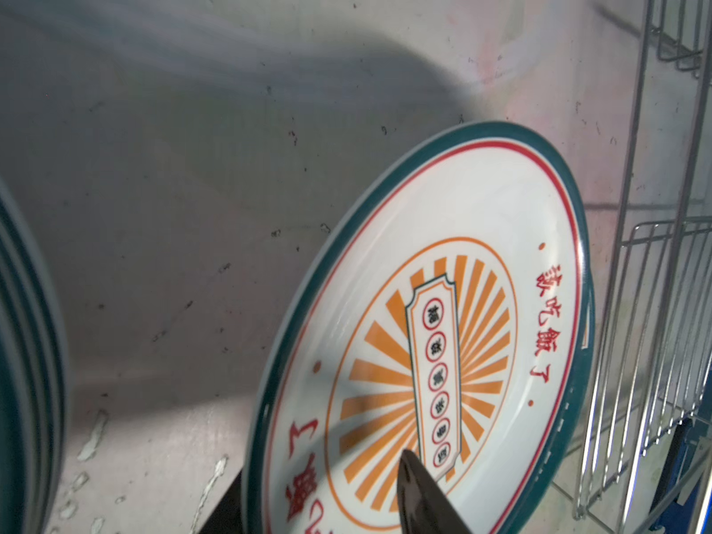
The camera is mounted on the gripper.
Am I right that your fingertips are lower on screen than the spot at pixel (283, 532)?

no

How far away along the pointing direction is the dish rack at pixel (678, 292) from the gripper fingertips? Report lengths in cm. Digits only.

20.5

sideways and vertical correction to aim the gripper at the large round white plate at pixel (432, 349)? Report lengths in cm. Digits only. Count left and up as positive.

[-4.3, 1.3]

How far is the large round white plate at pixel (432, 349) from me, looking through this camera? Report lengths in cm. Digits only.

12.2

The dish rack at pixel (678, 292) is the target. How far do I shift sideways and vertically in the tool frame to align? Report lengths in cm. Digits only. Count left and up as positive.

[-35.5, -4.7]

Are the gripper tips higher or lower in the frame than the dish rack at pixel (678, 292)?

lower

